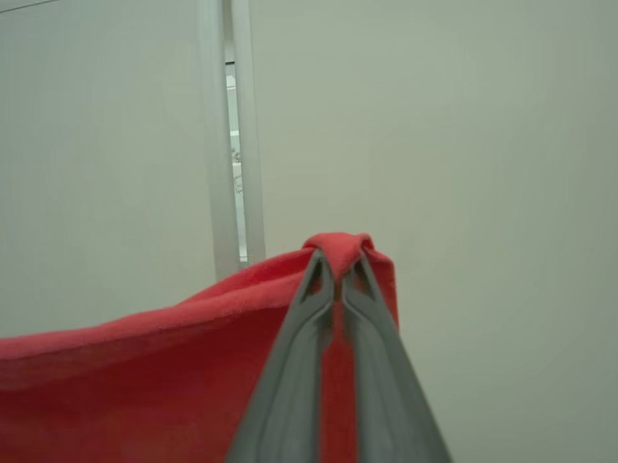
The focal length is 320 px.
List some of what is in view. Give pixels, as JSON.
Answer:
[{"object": "garment", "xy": [108, 386]}]

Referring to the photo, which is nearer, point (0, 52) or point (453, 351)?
point (453, 351)

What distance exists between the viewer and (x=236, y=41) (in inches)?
20.76

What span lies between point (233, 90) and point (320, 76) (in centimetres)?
14.4

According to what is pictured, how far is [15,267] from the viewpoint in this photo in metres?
0.569

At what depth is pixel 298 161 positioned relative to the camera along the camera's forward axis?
1.694 feet

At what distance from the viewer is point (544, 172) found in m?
0.467

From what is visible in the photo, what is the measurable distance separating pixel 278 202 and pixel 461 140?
30.4 centimetres

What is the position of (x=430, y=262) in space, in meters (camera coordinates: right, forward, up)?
(0.191, 0.491, -0.049)

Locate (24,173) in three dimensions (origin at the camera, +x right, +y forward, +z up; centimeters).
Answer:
(-49.2, 56.4, 10.1)

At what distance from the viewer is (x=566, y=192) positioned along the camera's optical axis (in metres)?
0.463

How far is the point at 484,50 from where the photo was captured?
0.480 m

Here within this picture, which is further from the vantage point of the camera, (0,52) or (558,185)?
(0,52)

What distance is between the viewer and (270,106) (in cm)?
52.2

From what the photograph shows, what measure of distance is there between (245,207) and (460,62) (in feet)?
1.355

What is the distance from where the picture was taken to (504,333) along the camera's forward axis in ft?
1.564

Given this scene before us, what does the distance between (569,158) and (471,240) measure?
0.197m
